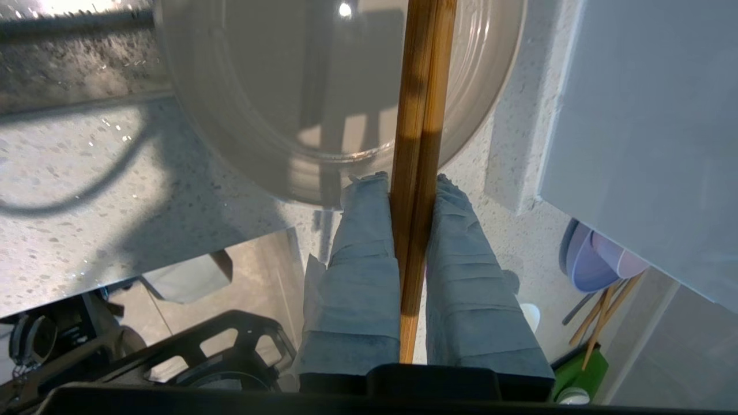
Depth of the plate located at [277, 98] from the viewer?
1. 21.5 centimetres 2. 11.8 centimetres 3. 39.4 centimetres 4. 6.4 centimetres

1

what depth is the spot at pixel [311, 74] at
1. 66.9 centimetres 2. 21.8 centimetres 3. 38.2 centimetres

2

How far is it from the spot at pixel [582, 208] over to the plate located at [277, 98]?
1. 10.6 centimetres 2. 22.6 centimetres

2

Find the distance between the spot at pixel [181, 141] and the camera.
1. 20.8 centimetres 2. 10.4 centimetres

1

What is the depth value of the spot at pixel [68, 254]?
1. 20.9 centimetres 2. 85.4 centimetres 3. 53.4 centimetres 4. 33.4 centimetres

1

